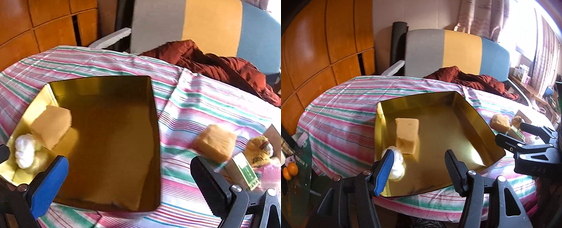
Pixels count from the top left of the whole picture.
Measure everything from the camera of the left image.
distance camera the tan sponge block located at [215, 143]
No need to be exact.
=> The camera is 9 inches from the tan sponge block located at [215, 143].
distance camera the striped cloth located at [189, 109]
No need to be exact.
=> The camera is 13 inches from the striped cloth located at [189, 109].
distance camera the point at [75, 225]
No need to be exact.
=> The camera is 6 inches from the point at [75, 225].
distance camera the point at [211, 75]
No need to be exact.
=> The camera is 20 inches from the point at [211, 75].
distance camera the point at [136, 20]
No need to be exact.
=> The camera is 36 inches from the point at [136, 20].
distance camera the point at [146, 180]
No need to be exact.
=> The camera is 9 inches from the point at [146, 180].
